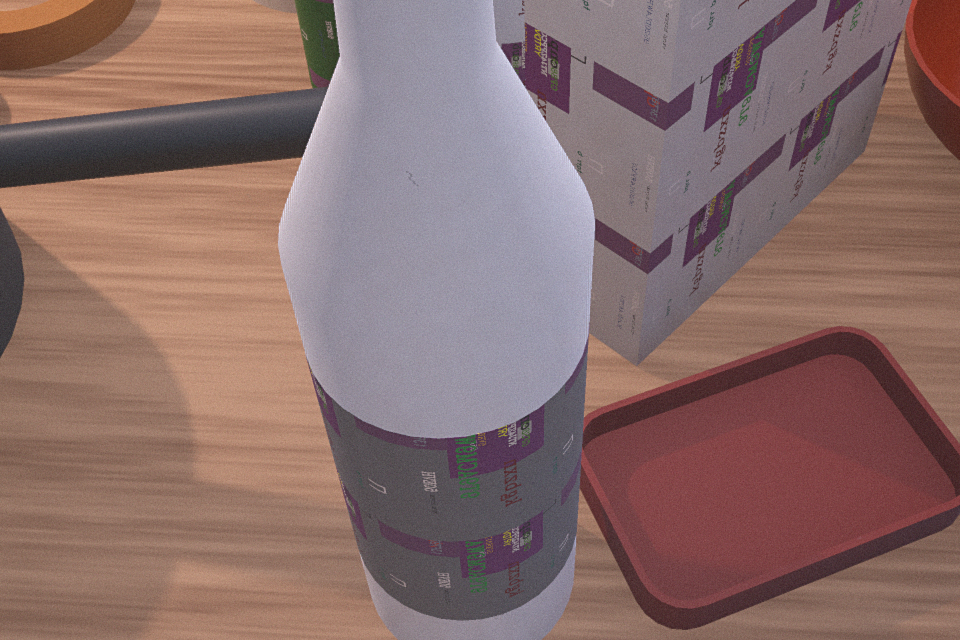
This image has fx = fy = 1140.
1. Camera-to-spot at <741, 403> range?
Approximately 0.455 m.
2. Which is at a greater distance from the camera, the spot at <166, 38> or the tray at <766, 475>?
The spot at <166, 38>.
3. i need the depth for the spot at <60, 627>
Approximately 0.411 m.
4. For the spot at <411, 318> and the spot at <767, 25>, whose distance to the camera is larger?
The spot at <767, 25>.
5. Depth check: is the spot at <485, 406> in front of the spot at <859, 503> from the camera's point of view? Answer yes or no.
Yes.
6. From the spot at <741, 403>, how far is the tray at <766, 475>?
Approximately 0.033 m.
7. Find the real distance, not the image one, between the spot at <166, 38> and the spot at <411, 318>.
Approximately 0.430 m.
